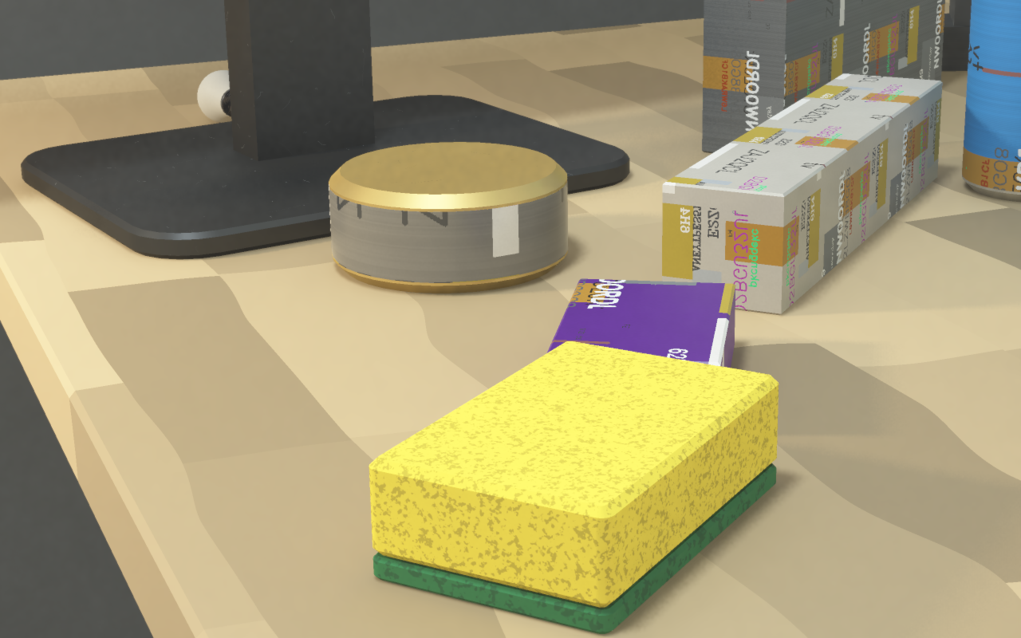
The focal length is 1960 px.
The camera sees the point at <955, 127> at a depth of 90 cm.
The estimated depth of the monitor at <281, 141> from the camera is 82 cm.
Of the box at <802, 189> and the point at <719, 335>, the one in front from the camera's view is the point at <719, 335>.
